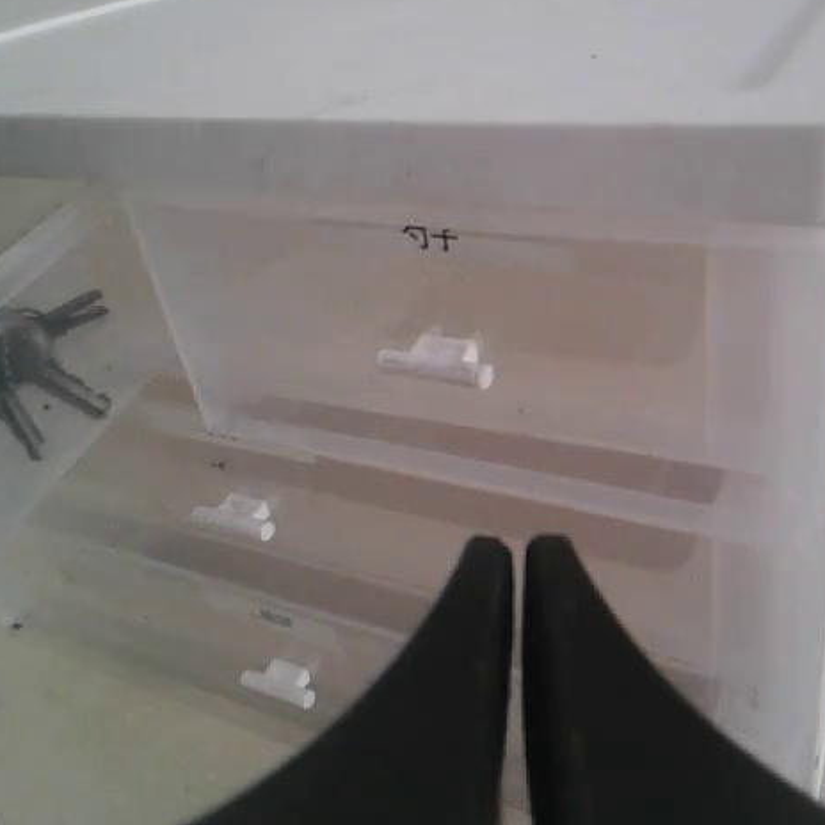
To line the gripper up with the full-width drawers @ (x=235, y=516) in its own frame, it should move 14.5 cm left and 15.6 cm down.
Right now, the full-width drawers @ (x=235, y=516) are 36.1 cm from the gripper tips.
